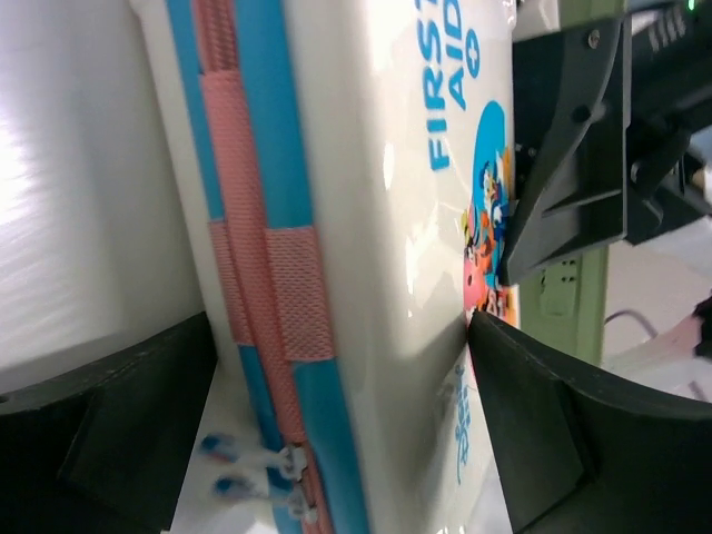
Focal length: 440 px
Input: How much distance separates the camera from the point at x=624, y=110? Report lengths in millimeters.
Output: Approx. 203 millimeters.
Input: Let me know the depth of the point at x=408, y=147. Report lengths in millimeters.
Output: Approx. 101 millimeters.
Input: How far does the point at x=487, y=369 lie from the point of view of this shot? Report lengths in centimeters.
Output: Approx. 12.5 centimeters.
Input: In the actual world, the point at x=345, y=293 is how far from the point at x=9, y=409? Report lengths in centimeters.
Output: Approx. 6.3 centimeters.
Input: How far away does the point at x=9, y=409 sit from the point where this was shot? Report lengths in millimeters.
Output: Approx. 68 millimeters.
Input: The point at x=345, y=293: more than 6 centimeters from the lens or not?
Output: Yes.
